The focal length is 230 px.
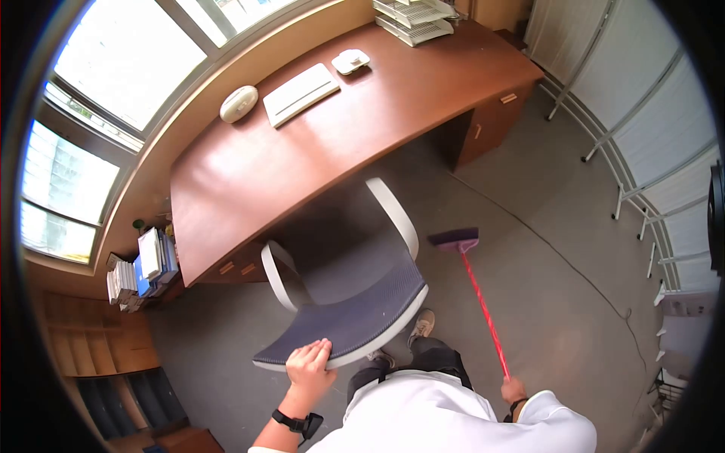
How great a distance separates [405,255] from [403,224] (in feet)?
0.336

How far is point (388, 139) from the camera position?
0.772 m

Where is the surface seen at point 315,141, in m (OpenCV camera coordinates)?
(-0.219, -0.289, 0.820)

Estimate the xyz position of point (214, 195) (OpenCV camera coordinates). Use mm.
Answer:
(-703, -101, 841)

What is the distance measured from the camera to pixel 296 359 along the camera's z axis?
38.4cm

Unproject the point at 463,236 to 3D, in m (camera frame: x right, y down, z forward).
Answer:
(0.569, 0.112, 1.390)

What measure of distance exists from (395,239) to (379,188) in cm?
18.4

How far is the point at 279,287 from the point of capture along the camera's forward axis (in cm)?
77.6

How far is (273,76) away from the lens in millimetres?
936

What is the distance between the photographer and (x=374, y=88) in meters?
0.831

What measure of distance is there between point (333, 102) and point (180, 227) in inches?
37.78

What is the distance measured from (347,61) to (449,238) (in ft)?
3.781

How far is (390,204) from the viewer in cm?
76.7

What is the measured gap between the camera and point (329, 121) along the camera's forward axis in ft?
2.711

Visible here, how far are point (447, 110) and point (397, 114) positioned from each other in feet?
0.608

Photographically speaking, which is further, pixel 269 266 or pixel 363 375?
pixel 269 266

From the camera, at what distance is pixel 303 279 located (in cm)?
96.3

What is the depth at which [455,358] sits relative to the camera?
0.604 m

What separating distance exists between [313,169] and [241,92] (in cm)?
56.6
